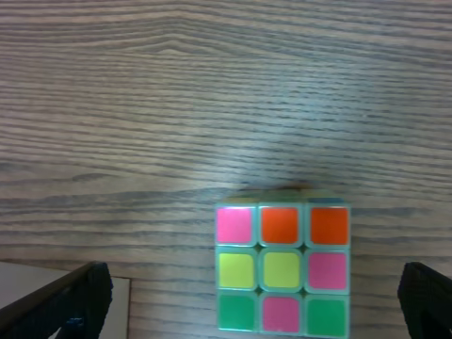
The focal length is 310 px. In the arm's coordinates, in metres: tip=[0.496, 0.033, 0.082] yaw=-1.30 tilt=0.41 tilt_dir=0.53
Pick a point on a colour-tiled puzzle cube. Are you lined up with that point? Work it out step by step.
Colour-tiled puzzle cube: pixel (282, 226)
Going straight down, the gripper lands at: (259, 250)
Gap right in the picture ≈ 0.009 m
Gap up in the picture ≈ 0.011 m
Picture right, in the arm's axes = (cos(yaw), sin(yaw)) = (cos(-1.30), sin(-1.30)) = (0.267, -0.964)
Picture up, in the arm's axes = (-sin(yaw), cos(yaw)) = (0.964, 0.267)
Move = gap right × picture right + gap up × picture up = 0.009 × (0.267, -0.964) + 0.011 × (0.964, 0.267) = (0.013, -0.006) m
Target = tip + move = (0.496, 0.033) + (0.013, -0.006) = (0.509, 0.027) m
Distance to move = √(0.013² + (-0.006)²) = 0.014 m
Lined up (within 0.02 m)? 0.014 < 0.02, so yes
